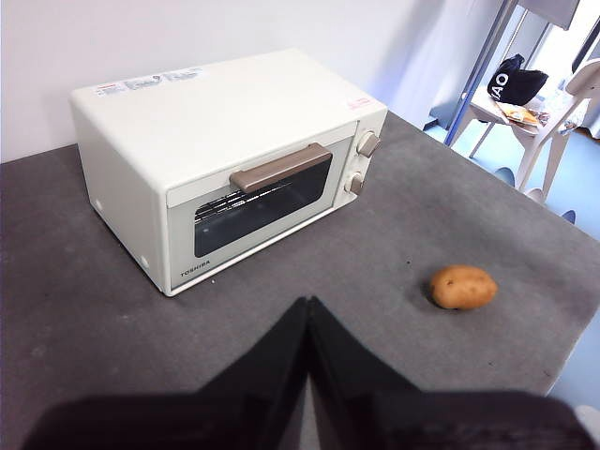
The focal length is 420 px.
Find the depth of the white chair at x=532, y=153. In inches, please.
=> 71.3 in.
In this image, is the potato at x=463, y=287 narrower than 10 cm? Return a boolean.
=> True
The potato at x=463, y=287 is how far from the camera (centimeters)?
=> 59.5 cm.
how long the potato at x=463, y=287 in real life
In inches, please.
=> 3.7 in.
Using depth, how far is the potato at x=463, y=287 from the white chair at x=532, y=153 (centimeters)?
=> 147.3 cm.
